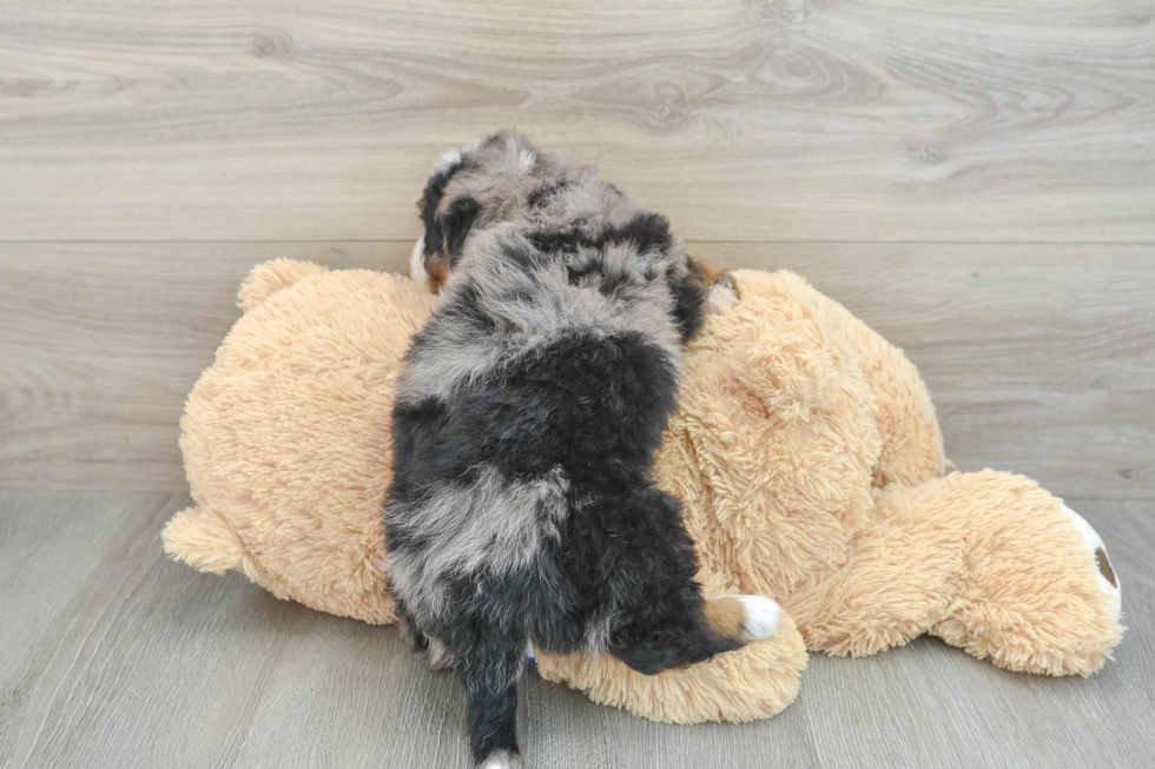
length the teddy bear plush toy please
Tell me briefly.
Best guess, 640 mm.
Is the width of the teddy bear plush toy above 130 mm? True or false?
true
